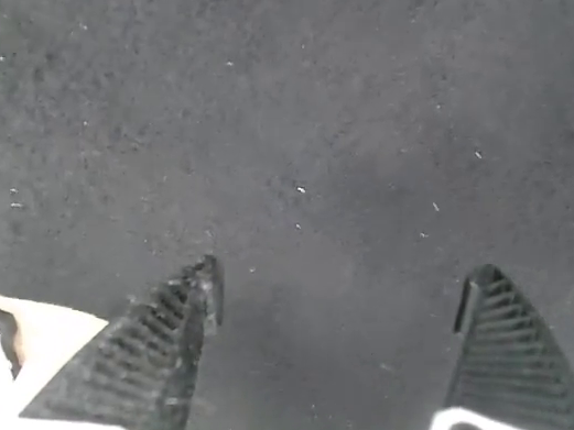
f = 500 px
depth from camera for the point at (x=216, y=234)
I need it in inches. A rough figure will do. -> Maybe 7 inches.
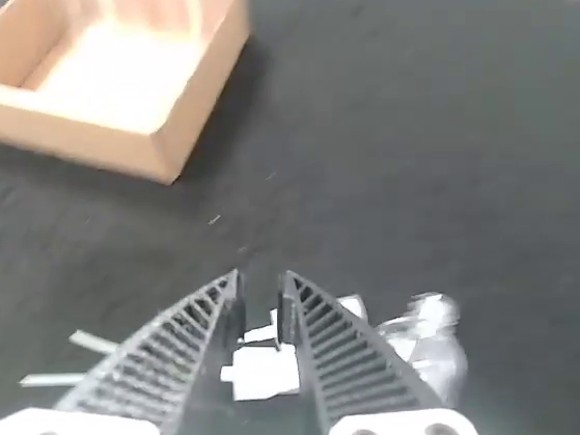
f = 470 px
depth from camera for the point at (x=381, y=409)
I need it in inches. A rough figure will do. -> Maybe 3 inches.
